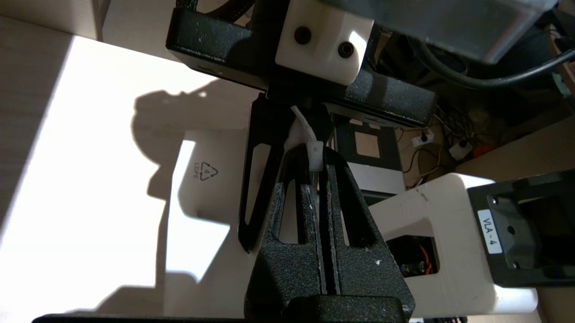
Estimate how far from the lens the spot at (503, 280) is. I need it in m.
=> 0.255m.
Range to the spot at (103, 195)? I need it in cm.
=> 23.2cm.
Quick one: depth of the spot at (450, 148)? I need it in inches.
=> 69.0in.
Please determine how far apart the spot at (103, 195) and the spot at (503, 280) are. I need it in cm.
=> 34.6cm.
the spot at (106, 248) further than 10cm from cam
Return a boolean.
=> True
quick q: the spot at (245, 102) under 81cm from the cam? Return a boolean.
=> True
